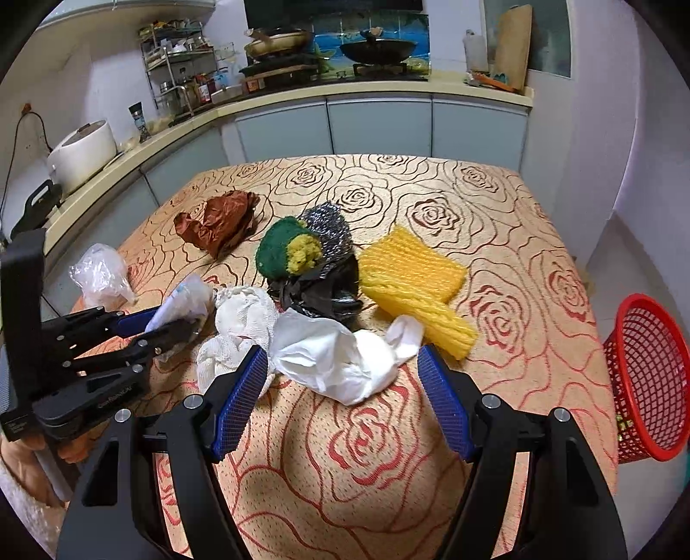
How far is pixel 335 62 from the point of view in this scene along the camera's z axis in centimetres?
102.7

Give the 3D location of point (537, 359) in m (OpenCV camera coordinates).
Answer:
(0.143, 0.056, 0.150)

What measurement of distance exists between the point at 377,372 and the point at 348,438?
0.149ft

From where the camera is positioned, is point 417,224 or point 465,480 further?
point 417,224

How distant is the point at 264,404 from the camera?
0.157 m

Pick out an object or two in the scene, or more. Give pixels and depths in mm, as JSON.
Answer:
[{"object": "rose-patterned tabletop", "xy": [496, 241], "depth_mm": 239}, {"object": "crumpled white tissue", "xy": [341, 358], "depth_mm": 124}, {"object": "gauze rag", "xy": [237, 323], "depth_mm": 177}]

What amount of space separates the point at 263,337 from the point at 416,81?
930mm

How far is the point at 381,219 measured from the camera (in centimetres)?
28.3

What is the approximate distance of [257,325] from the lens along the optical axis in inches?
6.83

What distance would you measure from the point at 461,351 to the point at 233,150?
3.637ft

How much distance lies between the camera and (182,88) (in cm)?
76.2

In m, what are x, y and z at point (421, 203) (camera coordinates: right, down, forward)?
(0.094, -0.095, 0.298)

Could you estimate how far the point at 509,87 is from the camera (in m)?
0.632

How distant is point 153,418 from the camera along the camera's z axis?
66mm

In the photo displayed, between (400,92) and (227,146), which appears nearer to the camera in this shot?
(400,92)

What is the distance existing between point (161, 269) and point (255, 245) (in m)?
0.134

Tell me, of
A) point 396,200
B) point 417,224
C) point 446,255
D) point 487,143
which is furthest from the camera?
point 487,143

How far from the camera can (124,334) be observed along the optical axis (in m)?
0.159
